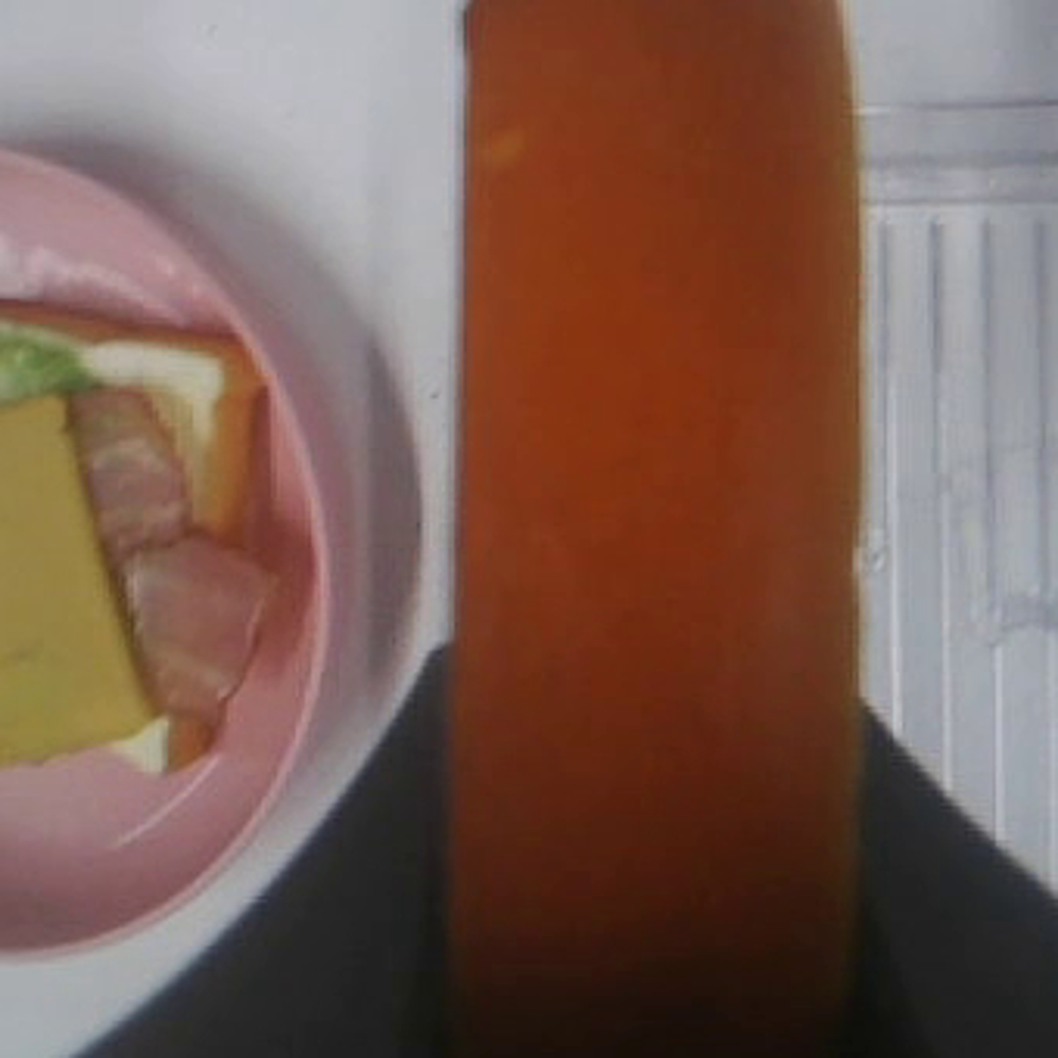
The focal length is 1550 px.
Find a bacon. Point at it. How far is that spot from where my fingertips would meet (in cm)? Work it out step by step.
Where the fingertips would meet: pixel (592, 744), depth ≈ 12.0 cm
Bacon: pixel (200, 599), depth ≈ 37.0 cm
Forward = object depth − fingertip depth = 37.0 − 12.0 = 25.0 cm
Right of the fingertips ≈ -9.3 cm
Down from the fingertips ≈ 3.0 cm
Total distance = √(forward² + right² + down²) = √(25.0² + (-9.3)² + 3.0²) = 26.8 cm
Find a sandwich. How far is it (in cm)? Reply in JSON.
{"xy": [1, 521], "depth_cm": 37.8}
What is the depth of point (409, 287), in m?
0.379
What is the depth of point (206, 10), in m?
0.393
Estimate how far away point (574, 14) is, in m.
0.073
